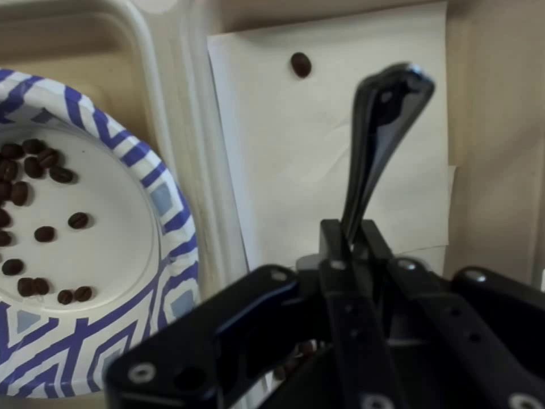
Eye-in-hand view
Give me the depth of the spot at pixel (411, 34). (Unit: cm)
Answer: That's 19.7 centimeters.
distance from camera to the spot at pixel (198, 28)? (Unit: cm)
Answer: It's 18.9 centimeters away.
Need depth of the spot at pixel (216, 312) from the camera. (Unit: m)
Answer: It's about 0.104 meters away.
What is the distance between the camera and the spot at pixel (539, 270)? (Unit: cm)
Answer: It's 21.1 centimeters away.
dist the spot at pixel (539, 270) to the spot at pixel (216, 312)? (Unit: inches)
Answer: 7.2 inches or so.
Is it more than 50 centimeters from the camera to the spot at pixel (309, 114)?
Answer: No
